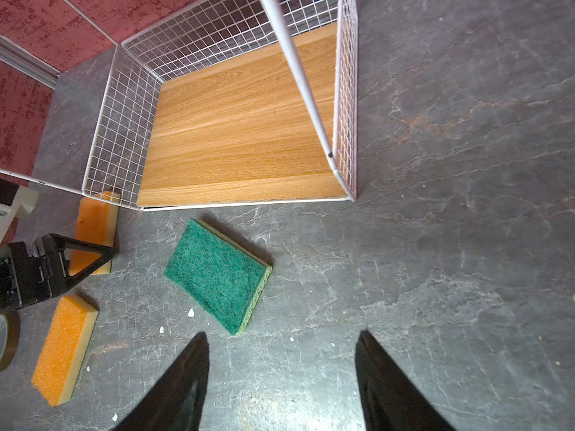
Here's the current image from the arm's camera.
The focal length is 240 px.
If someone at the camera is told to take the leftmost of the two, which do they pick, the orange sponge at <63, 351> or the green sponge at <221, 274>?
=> The orange sponge
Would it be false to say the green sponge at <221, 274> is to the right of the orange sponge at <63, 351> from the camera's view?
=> No
